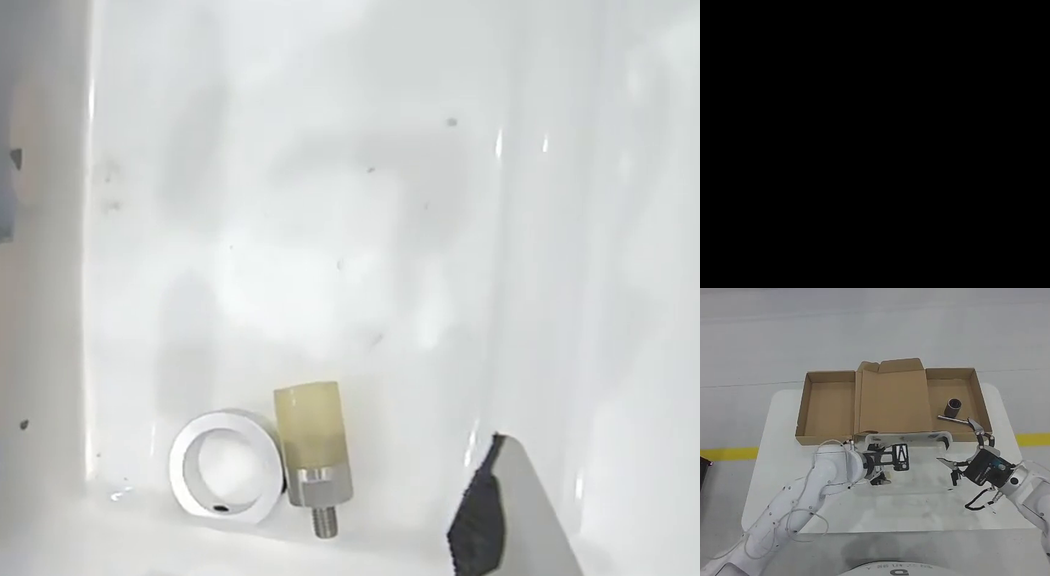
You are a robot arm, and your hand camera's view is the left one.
Q1. please estimate depth for the cream-capped threaded stud seen at [312, 459]
Use cm. Number only.
A1. 21.6

Q2. What is the distance between the point at [629, 456] and the cream-capped threaded stud seen at [312, 459], measured point to point (cm)? Number only.
A2. 10.9

Q3. From the camera, how far is the point at [464, 192] (cm)? Number only.
A3. 23.9

Q4. Check whether the distance from the camera to the point at [629, 456] exceeds 40 cm. Answer yes or no.
A4. No

